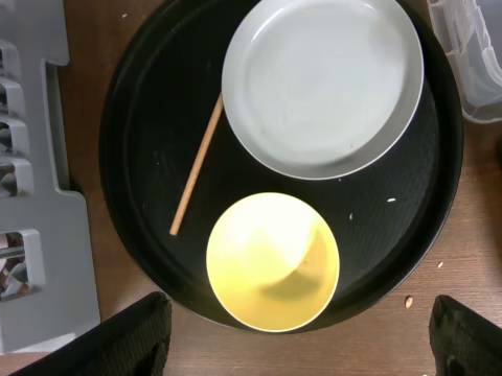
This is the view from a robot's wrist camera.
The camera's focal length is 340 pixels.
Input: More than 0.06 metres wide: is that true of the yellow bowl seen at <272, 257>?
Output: Yes.
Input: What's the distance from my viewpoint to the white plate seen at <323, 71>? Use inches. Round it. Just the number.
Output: 13
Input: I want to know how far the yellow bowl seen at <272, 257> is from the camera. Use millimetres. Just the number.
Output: 330
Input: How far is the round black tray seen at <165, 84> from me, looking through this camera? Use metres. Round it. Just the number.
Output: 0.37
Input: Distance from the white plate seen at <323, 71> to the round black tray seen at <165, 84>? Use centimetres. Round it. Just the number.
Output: 17
